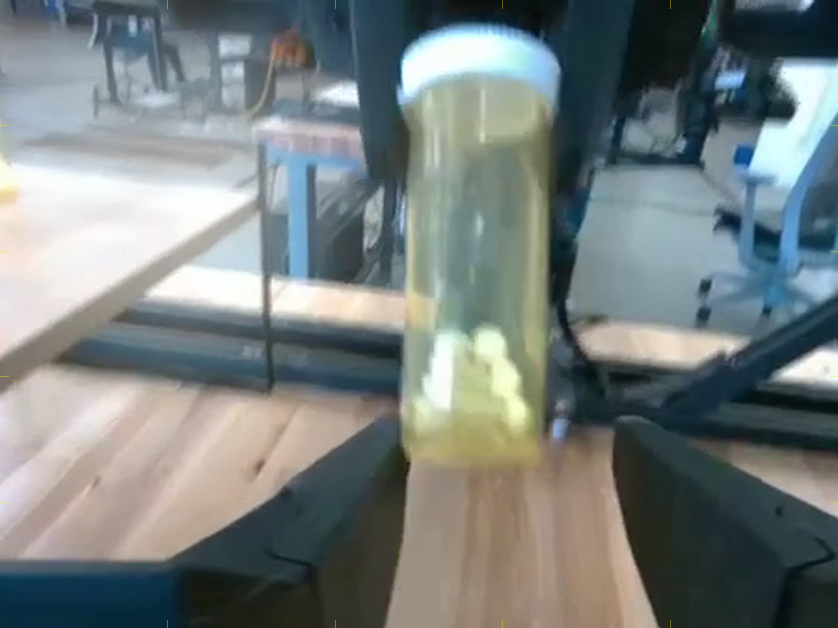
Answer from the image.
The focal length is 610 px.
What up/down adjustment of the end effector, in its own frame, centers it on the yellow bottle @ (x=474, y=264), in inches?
up: 1.4 inches
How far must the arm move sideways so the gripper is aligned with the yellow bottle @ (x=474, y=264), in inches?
left: 0.4 inches
